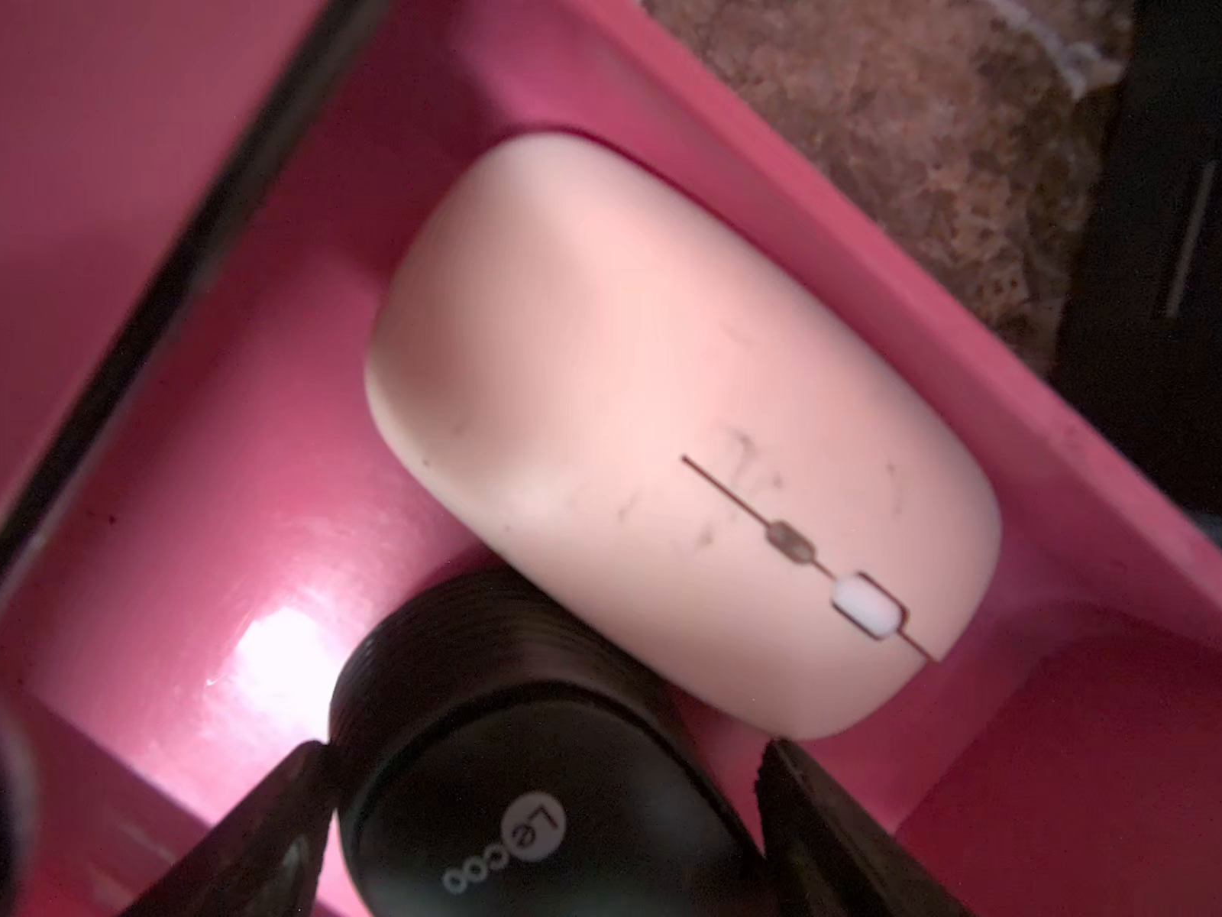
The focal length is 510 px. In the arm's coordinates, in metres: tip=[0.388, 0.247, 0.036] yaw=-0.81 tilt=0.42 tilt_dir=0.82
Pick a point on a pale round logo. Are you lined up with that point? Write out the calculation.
Pale round logo: at (535, 819)
Spot straight below the gripper: (543, 765)
Gap right in the image ≈ -0.001 m
Gap up in the image ≈ 0.002 m
Image right, in the arm's axes = (cos(yaw), sin(yaw)) = (cos(-0.81), sin(-0.81)) = (0.689, -0.724)
Image up, in the arm's axes = (-sin(yaw), cos(yaw)) = (0.724, 0.689)
Move = gap right × image right + gap up × image up = -0.001 × (0.689, -0.724) + 0.002 × (0.724, 0.689) = (0.001, 0.002) m
New position = tip + move = (0.388, 0.247) + (0.001, 0.002) = (0.389, 0.249) m
Length of the move = √(0.001² + 0.002²) = 0.002 m
Lined up (within 0.02 m)? 0.002 < 0.02, so yes
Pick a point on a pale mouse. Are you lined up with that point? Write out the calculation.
Pale mouse: at (626, 399)
Spot straight below the gripper: (543, 765)
Gap right in the image ≈ 0.012 m
Gap up in the image ≈ 0.060 m
Image right, in the arm's axes = (cos(yaw), sin(yaw)) = (cos(-0.81), sin(-0.81)) = (0.689, -0.724)
Image up, in the arm's axes = (-sin(yaw), cos(yaw)) = (0.724, 0.689)
Move = gap right × image right + gap up × image up = 0.012 × (0.689, -0.724) + 0.060 × (0.724, 0.689) = (0.052, 0.033) m
New position = tip + move = (0.388, 0.247) + (0.052, 0.033) = (0.440, 0.280) m
Length of the move = √(0.052² + 0.033²) = 0.062 m
Lined up (within 0.02 m)? 0.062 ≥ 0.02, so no
